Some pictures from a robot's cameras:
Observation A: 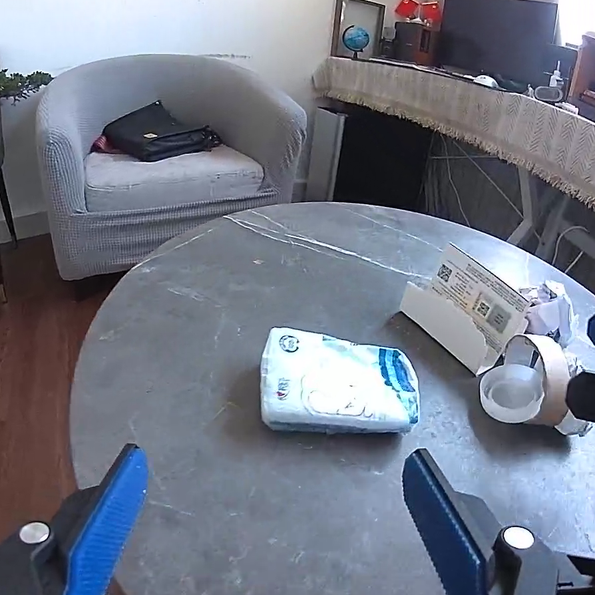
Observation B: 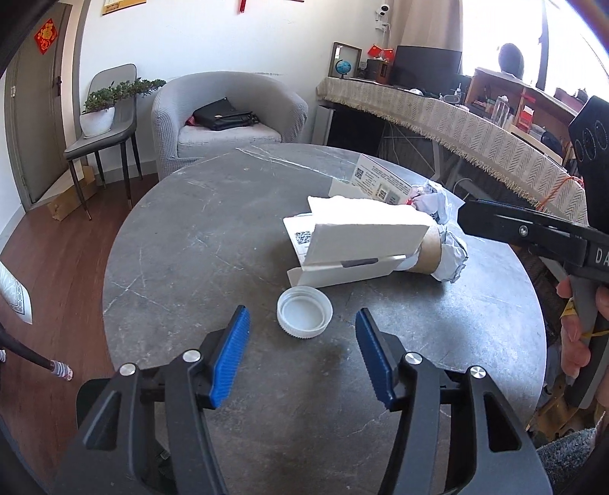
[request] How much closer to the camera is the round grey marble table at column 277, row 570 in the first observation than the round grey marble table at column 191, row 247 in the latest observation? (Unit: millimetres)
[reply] 24 millimetres
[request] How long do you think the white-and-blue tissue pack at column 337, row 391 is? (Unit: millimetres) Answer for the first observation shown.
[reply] ~79 millimetres
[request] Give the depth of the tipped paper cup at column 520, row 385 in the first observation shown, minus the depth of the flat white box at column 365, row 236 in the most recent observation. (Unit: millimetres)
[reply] 86 millimetres
